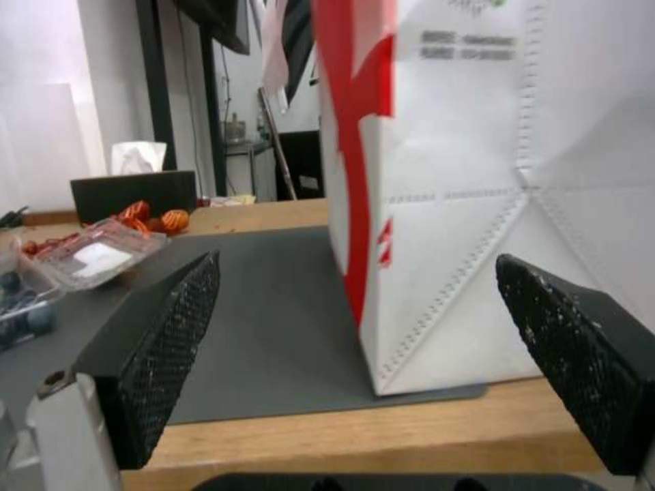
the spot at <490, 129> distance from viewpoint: 0.181 m
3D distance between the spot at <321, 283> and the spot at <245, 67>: 2.456 m
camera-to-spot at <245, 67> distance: 2.511 m
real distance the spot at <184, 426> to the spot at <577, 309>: 0.208 m
